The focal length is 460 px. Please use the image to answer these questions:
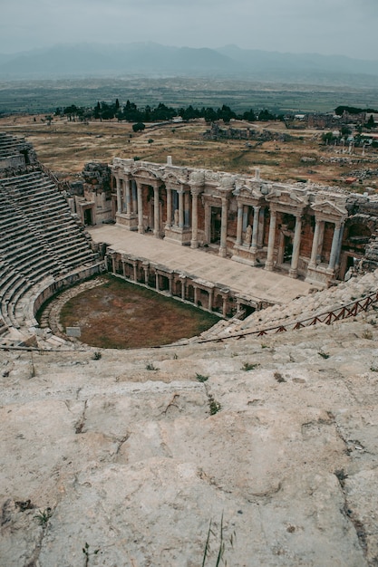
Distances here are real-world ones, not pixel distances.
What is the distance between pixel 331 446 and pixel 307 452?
377mm

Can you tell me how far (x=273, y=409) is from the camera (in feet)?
24.6

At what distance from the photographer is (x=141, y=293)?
26.1 meters

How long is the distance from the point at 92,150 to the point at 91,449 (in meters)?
67.0

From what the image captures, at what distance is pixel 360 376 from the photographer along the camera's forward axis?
28.1 ft

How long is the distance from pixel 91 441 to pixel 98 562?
207 centimetres

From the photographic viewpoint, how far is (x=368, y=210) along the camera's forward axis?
75.8ft

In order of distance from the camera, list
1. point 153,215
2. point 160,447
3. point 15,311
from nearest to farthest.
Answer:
point 160,447
point 15,311
point 153,215

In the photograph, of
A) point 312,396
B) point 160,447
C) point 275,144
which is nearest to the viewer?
point 160,447

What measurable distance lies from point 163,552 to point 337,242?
20931mm

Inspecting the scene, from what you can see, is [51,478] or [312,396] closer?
[51,478]

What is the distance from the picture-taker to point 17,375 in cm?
1007

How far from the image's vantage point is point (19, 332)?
59.6ft

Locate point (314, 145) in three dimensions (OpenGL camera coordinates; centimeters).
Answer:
(2076, 2294, -7688)

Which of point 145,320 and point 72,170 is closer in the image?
point 145,320

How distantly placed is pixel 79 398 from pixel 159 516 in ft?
11.0

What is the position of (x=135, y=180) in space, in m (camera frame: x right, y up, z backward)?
(-3.72, 7.15, -32.19)

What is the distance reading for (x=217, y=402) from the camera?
7883 mm

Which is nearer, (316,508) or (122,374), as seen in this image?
(316,508)

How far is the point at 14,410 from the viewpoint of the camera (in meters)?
7.65

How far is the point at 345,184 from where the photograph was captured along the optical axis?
47938 millimetres

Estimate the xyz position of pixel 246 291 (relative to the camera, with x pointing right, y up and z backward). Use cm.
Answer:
(293, -39, -2373)

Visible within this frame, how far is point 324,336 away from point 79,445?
25.3ft
